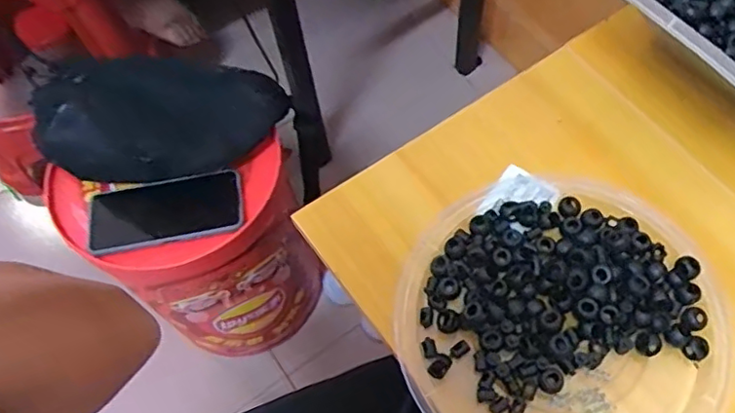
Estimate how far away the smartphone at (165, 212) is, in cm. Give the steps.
Edge pixels: (88, 226), (241, 197)
Real span parallel to the image plane ≈ 17.3 cm
Span in the image = √((241 - 88)² + (226 - 197)²) = 156 px
Focal length ≈ 600 px
Depth = focal length × real span / span in the image = 600 × 17.3 / 156 = 66.5 cm
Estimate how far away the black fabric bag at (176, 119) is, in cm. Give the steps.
Edge pixels: (32, 112), (288, 112)
Real span parallel to the image plane ≈ 29.0 cm
Span in the image = 288 - 32 = 256 px
Depth = focal length × real span / span in the image = 600 × 29.0 / 256 = 68.0 cm
